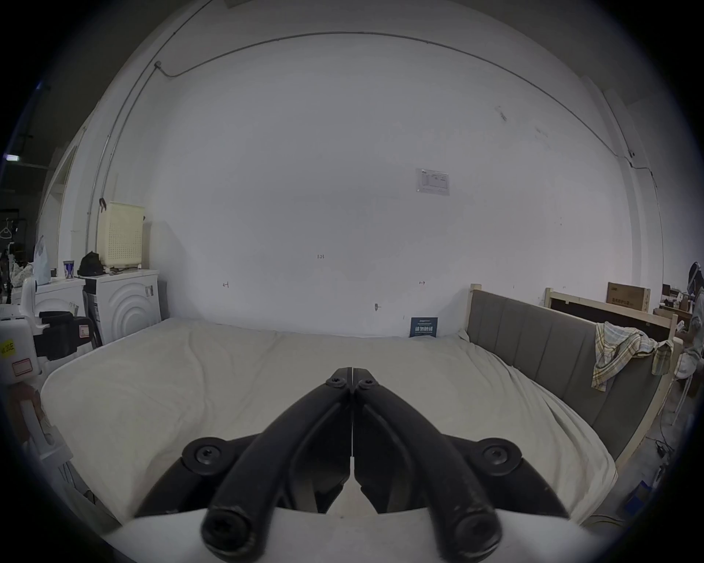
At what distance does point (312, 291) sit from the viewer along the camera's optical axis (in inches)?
47.91

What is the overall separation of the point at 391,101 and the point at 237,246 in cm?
145.7

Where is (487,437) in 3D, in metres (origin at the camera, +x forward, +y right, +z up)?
(0.370, 0.359, -0.412)

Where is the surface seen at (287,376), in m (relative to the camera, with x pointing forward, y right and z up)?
(0.702, -0.239, -0.352)

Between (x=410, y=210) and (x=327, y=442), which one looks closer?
(x=327, y=442)

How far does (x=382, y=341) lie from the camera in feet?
3.67

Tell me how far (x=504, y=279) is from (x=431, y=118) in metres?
1.25

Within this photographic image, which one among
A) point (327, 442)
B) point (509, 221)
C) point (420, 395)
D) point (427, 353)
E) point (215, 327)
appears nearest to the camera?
point (327, 442)

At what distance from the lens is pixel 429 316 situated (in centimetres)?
123.3

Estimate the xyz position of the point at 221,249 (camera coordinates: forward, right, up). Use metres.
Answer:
(1.195, -0.860, 0.217)

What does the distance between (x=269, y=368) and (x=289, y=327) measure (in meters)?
0.50

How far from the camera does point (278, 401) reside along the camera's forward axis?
1.805ft

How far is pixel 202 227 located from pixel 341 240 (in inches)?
38.93

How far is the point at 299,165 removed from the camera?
45.08 inches

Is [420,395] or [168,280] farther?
[168,280]

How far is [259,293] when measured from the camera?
1.22 metres

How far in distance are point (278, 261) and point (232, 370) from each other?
0.70 meters

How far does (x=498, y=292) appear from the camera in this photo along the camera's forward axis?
1220mm

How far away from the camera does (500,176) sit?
1141 mm

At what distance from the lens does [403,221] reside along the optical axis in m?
1.18

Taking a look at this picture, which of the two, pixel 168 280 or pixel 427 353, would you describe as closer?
pixel 427 353

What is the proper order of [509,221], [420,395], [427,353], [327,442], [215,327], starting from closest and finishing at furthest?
[327,442], [420,395], [427,353], [215,327], [509,221]

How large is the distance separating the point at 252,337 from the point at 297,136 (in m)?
1.27
